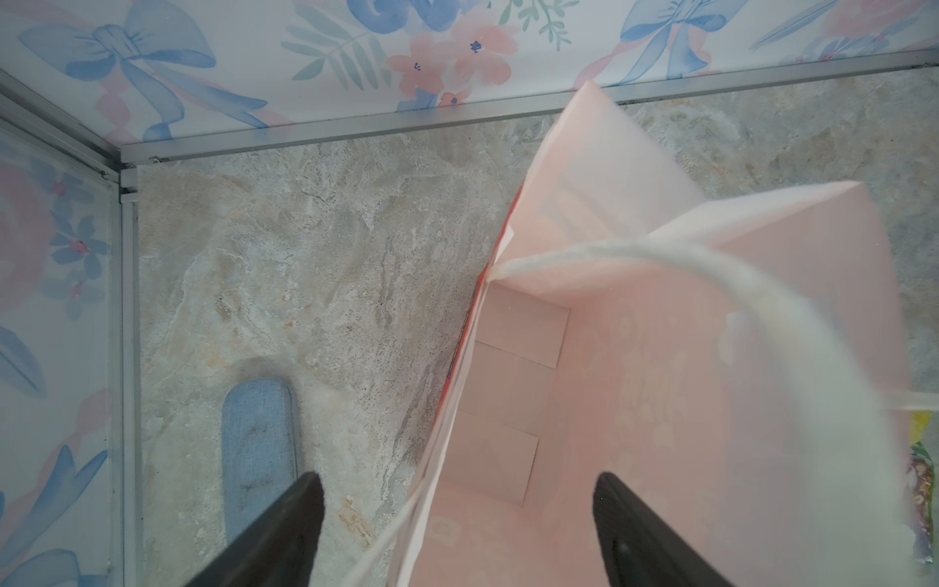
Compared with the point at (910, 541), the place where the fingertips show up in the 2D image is higher.
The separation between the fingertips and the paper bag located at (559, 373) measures 27.6 cm.
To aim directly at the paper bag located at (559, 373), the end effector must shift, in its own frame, down.
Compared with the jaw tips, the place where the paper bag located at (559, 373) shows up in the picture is higher.
